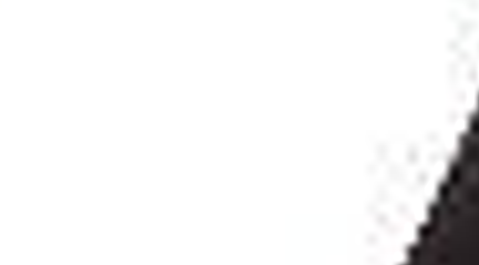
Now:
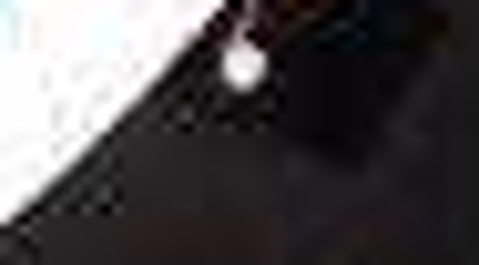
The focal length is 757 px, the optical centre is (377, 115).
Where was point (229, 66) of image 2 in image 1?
out of view
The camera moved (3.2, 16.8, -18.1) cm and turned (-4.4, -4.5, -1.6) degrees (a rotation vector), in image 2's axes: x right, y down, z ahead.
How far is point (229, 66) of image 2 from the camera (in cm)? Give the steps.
Match in image 1: out of view, so can't triangulate
Depth ≈ 102.7 cm
